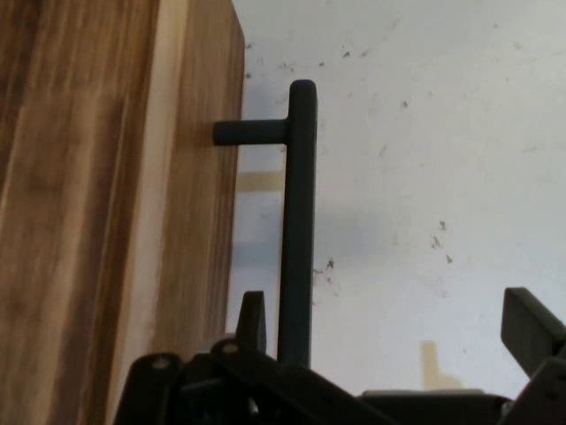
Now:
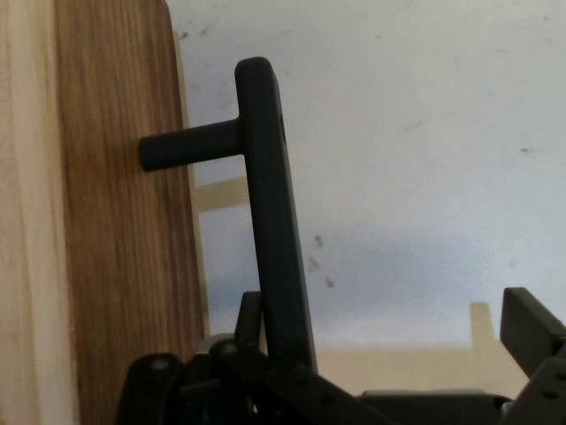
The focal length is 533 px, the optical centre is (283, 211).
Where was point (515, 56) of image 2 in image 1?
out of view
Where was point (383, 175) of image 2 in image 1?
[491, 181]
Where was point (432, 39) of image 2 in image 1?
[543, 85]
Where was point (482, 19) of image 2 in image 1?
out of view
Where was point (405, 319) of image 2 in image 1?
[497, 294]
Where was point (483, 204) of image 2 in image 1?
out of view
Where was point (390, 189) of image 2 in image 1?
[496, 193]
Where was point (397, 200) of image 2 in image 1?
[501, 202]
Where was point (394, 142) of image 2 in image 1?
[504, 157]
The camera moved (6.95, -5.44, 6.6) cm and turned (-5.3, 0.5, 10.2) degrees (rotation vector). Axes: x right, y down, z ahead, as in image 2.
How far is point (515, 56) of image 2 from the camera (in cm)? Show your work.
Match in image 1: out of view, so can't triangulate
Estimated depth ≈ 26.6 cm
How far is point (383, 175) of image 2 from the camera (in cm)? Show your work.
Match in image 1: (491, 181)
Lens distortion: small
With the camera's turn undone = (491, 181) rotated by (5.3, -0.5, -10.2) degrees = (475, 95)
Shift in x = 475 - 383 = 92 px
Pixels from centre = 475 - 283 = 192 px
Depth = (focal length · move right - pixels from centre · move ahead) / shift = (533 · 6.95 - 192 · 6.6) / 92 = (3704.35 - 1267.2) / 92 = 2437.15 / 92 = 26.5 cm
